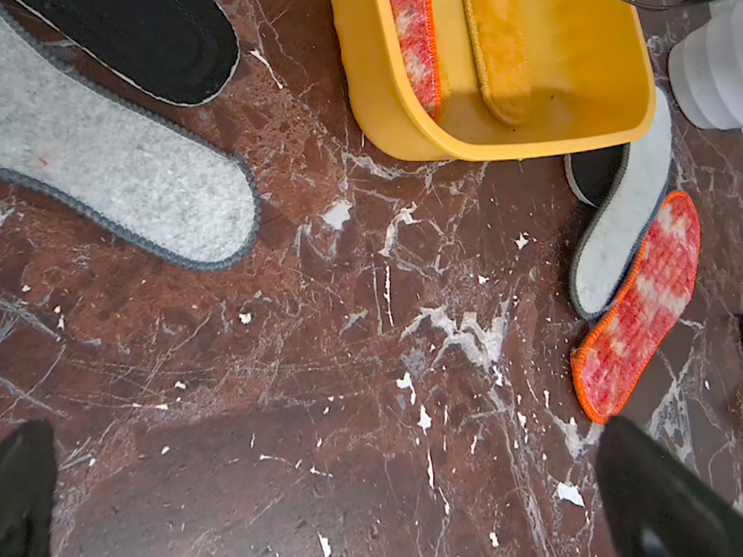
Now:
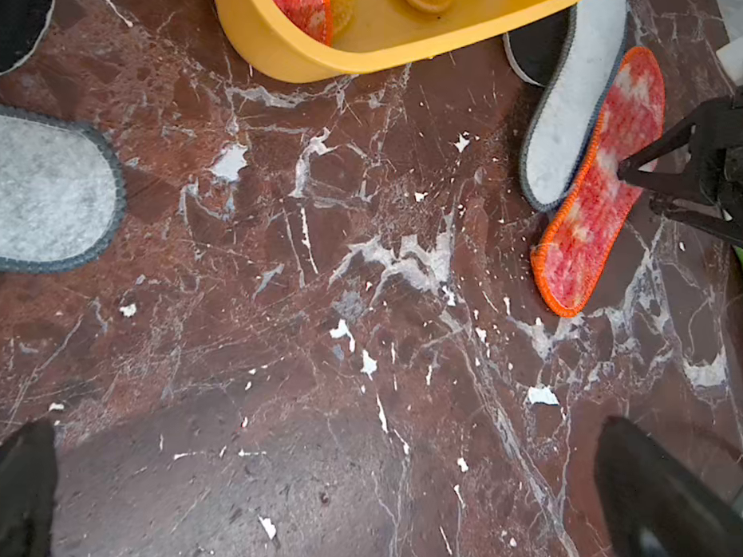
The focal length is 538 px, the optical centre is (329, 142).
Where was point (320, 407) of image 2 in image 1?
[380, 447]
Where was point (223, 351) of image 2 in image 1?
[311, 374]
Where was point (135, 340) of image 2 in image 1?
[246, 345]
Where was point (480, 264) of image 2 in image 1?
[527, 354]
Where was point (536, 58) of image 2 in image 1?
[592, 182]
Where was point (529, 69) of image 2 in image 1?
[585, 190]
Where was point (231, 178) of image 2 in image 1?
[336, 227]
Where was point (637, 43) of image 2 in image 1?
[678, 187]
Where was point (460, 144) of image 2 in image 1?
[520, 242]
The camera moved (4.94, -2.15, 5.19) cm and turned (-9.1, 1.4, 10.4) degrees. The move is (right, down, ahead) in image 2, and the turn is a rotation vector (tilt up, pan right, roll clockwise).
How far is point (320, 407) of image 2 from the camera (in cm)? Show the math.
Same point in image 1: (380, 447)
Lens distortion: small, but non-square pixels can throw off triangulation
Depth by eye ≈ 26.7 cm
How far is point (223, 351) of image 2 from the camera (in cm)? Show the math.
Same point in image 1: (311, 374)
Lens distortion: small, but non-square pixels can throw off triangulation
Depth by eye ≈ 24.9 cm
